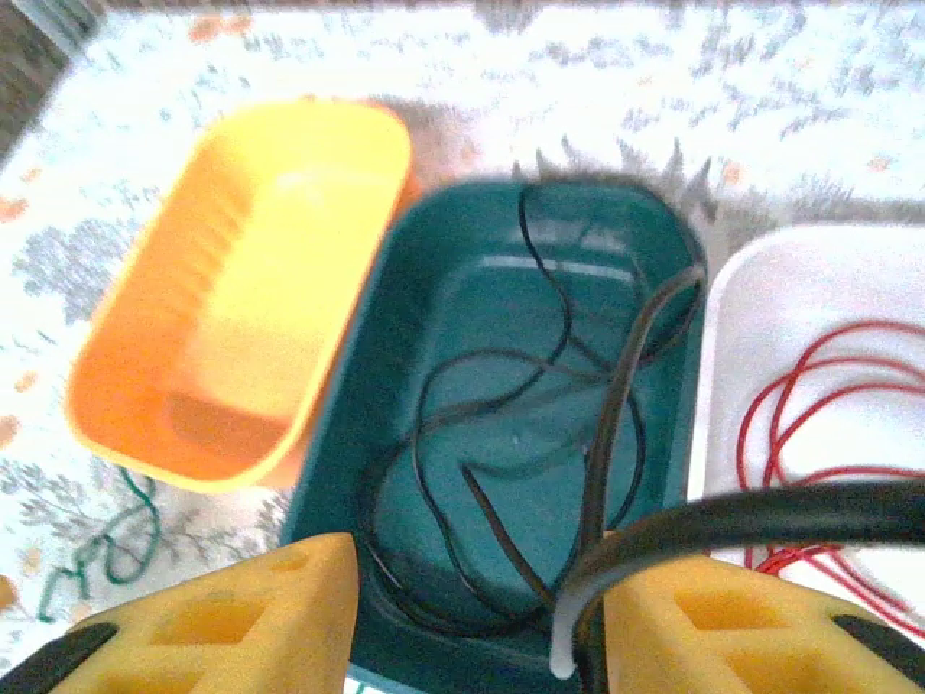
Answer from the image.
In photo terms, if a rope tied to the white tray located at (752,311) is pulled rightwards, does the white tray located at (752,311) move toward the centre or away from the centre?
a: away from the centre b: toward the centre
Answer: a
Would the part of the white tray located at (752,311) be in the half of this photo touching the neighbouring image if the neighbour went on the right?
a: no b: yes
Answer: b
